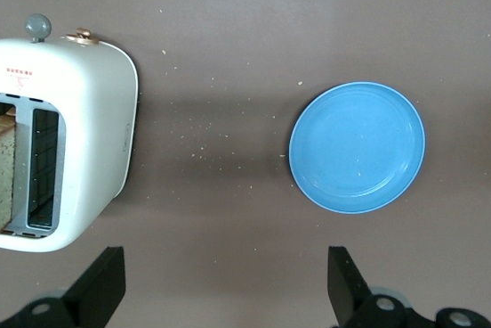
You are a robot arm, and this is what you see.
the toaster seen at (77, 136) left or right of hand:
Left.
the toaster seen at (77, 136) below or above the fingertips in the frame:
Above.
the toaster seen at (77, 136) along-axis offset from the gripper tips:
18 cm.
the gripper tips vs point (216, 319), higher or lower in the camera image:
Higher.
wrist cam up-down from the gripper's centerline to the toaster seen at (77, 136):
Up: 3 cm.
